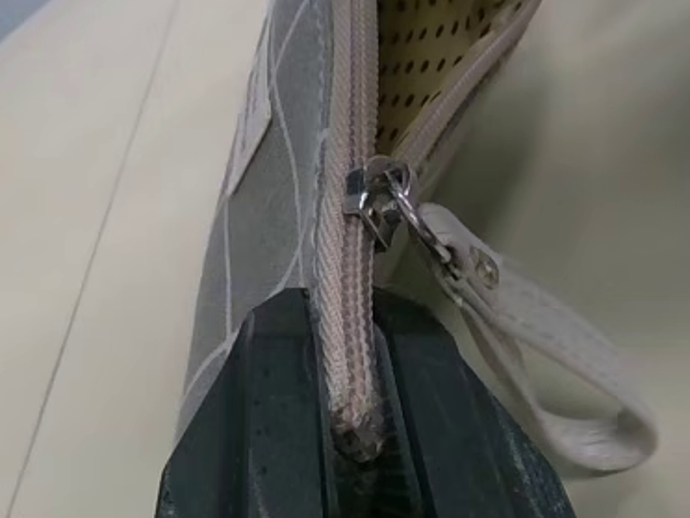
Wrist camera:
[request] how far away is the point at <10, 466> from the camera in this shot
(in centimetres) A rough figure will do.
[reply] Approx. 26 cm.
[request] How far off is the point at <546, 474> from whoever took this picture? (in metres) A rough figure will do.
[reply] Approx. 0.07 m.
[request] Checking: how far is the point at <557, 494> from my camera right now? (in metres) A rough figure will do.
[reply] Approx. 0.07 m.
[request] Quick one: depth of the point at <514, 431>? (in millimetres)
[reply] Approx. 70 mm.
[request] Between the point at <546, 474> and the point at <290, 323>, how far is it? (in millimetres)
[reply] Approx. 28 mm.
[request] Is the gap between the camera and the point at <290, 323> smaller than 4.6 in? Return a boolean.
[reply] True
